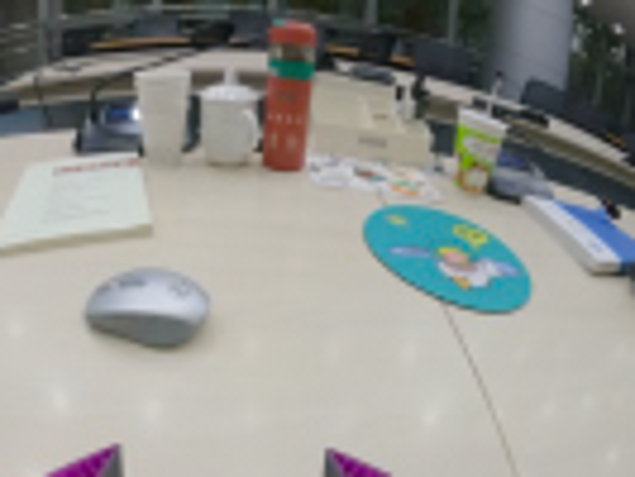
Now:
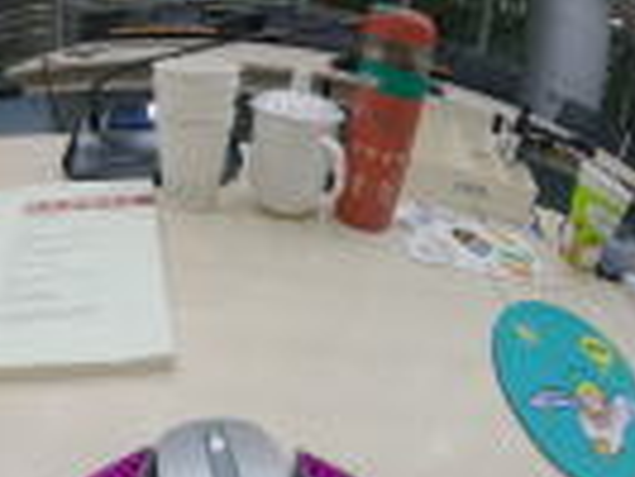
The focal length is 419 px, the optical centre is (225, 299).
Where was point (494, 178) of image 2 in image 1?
[392, 132]
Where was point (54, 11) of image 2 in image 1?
[35, 29]
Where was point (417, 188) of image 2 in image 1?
[328, 144]
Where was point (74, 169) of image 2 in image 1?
[82, 148]
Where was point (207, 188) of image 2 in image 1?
[174, 153]
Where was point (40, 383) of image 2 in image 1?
[76, 246]
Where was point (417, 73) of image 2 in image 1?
[306, 63]
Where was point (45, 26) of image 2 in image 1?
[26, 44]
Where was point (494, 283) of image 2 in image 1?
[379, 197]
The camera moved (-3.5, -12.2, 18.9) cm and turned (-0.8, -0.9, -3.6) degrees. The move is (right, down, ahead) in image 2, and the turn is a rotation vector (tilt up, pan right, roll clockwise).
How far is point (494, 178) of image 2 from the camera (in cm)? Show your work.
In image 1: (392, 132)
Lens distortion: too large to triangulate
Estimated depth ≈ 44.2 cm
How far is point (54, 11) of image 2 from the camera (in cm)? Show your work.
In image 1: (35, 29)
Lens distortion: too large to triangulate
Estimated depth ≈ 365.2 cm
